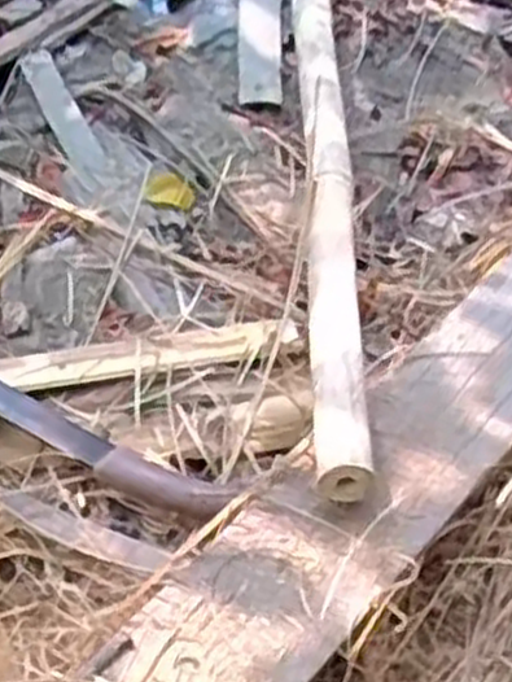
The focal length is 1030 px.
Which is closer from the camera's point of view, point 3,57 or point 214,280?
point 214,280

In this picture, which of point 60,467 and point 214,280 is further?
point 214,280

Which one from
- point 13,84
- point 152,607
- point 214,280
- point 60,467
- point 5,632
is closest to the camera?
point 152,607

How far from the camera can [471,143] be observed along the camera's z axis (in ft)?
3.533

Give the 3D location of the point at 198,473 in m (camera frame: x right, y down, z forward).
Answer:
(-0.046, 0.108, 0.834)

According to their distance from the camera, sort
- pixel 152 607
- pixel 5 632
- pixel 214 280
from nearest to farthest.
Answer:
1. pixel 152 607
2. pixel 5 632
3. pixel 214 280

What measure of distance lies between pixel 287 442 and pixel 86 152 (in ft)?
1.337

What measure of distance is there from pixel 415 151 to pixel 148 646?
0.636 metres

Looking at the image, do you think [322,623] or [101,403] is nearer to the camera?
[322,623]

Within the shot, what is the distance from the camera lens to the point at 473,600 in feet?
2.465

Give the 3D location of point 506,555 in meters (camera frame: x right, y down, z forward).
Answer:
(0.180, 0.155, 0.747)

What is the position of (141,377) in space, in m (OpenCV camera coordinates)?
(-0.096, 0.032, 0.870)

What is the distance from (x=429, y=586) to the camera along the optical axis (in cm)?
75.3

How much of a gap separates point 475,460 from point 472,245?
12.34 inches

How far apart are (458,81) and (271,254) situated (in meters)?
0.319

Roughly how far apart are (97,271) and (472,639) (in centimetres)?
46.9

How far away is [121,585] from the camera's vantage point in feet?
2.505

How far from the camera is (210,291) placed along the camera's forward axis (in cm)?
95.6

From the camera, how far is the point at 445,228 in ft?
3.321

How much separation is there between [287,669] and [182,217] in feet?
1.694

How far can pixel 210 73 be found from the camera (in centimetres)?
114.6

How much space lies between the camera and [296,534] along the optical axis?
0.667 meters

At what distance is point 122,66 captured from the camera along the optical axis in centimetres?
116.6
